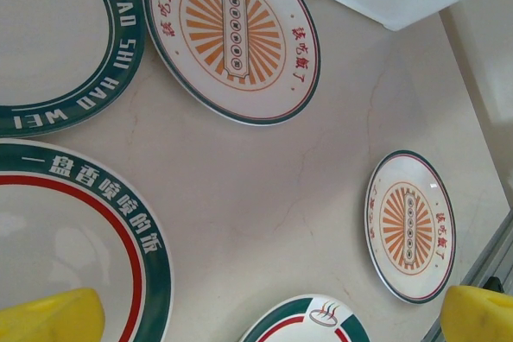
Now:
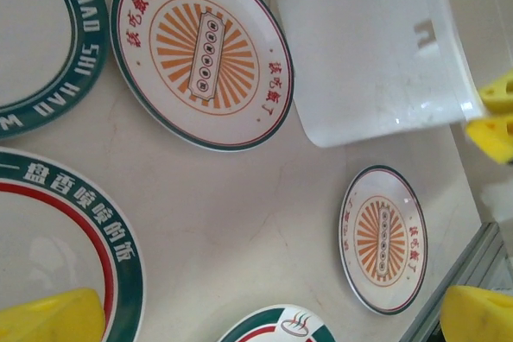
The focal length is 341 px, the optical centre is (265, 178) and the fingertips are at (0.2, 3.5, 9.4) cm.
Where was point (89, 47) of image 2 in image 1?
[126, 42]
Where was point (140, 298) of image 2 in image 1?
[168, 289]
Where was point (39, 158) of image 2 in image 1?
[64, 151]
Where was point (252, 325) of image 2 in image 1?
[280, 315]
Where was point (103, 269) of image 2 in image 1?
[130, 262]
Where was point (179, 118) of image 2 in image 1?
[221, 99]
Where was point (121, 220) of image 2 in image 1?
[146, 211]
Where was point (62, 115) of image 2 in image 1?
[104, 108]
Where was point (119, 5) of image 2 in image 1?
out of view
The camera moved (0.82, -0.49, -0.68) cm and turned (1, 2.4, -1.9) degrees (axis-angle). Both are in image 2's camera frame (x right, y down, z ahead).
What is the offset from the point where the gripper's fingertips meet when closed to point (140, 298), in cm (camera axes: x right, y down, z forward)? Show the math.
Match in image 1: (168, 289)
Lens distortion: small
Corrected for the turn = (168, 289) rotated by (-1, -2.4, 1.9) degrees = (148, 294)
Shift in x = 148 - 140 = 8 px, too small to triangulate
Estimated depth ≈ 23.1 cm
Right of the camera ≈ -8.6 cm
Down from the camera ≈ 8.2 cm
Offset = (right, down, depth) - fingertips = (-8.6, 8.2, 23.1) - (0.2, 3.5, 9.4) = (-8.8, 4.7, 13.7) cm
Between the fingers? no
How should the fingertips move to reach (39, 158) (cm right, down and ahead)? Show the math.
Match in image 1: (64, 151)
Lens distortion: small, but the shift is too small to rely on once the turn is undone
Estimated depth ≈ 20.7 cm
Right of the camera ≈ -13.9 cm
Down from the camera ≈ -1.2 cm
Offset = (right, down, depth) - fingertips = (-13.9, -1.2, 20.7) - (0.2, 3.5, 9.4) = (-14.1, -4.7, 11.3) cm
Between the fingers? no
